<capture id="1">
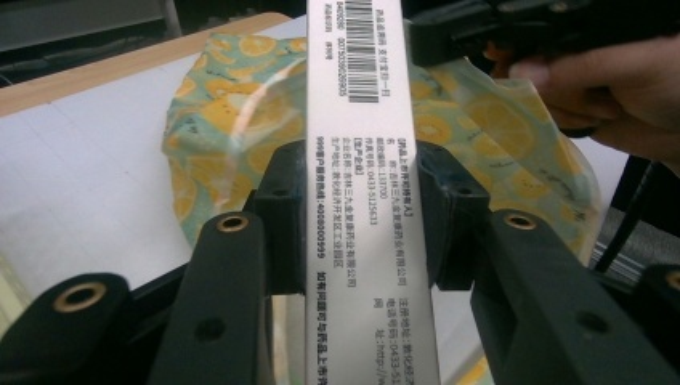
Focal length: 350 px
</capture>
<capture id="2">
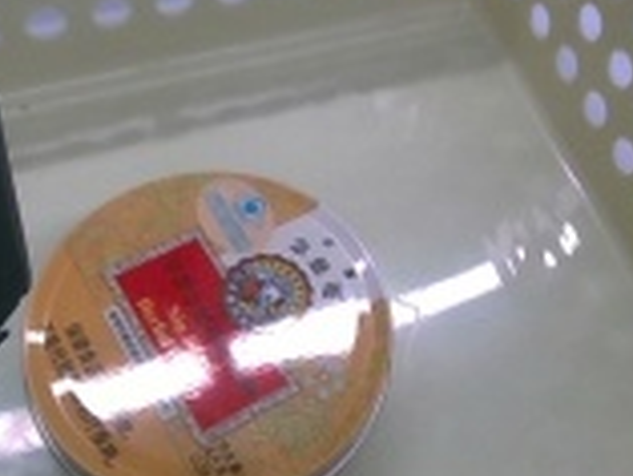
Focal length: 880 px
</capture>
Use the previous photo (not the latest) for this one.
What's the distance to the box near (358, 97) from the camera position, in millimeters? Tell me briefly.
Maybe 98 millimetres.
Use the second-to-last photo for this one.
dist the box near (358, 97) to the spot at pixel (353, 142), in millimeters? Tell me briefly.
15 millimetres or so.
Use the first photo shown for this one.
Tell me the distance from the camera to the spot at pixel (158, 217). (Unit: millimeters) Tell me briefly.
270 millimetres, roughly.
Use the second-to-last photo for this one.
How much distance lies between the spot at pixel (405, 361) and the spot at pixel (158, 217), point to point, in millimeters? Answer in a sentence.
I get 248 millimetres.
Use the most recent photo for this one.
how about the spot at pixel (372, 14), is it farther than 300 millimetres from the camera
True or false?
false
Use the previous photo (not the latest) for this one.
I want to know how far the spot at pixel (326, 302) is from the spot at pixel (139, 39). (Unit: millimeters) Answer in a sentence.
They're about 1921 millimetres apart.
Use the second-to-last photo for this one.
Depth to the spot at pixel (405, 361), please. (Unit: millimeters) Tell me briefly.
79 millimetres.
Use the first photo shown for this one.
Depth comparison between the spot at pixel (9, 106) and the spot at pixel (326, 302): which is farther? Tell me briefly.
The spot at pixel (9, 106), I'd say.
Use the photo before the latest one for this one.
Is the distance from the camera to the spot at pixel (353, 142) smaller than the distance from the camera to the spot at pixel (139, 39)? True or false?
true
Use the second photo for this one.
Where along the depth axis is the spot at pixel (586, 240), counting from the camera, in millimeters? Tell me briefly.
Somewhere near 219 millimetres.
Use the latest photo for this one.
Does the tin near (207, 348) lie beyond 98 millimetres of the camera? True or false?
true
